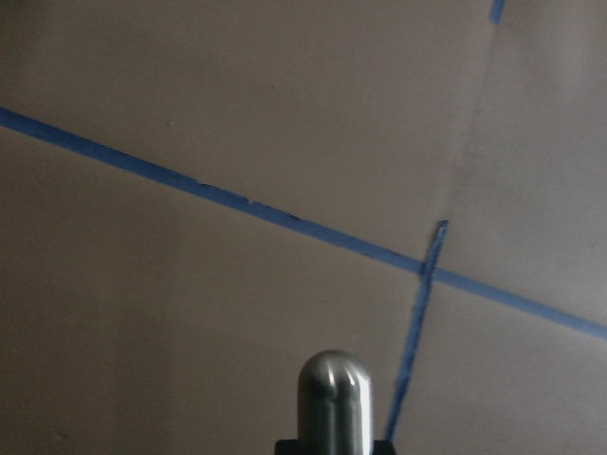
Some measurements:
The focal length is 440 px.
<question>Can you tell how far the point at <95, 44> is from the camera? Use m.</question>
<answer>0.263m.</answer>
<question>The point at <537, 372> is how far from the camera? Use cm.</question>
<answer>33.2cm.</answer>
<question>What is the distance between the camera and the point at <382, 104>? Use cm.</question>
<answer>31.2cm.</answer>
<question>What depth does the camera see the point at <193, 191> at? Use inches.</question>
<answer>10.7in.</answer>
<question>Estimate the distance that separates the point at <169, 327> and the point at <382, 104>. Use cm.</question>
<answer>20.6cm.</answer>
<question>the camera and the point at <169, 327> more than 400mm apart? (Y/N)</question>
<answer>N.</answer>
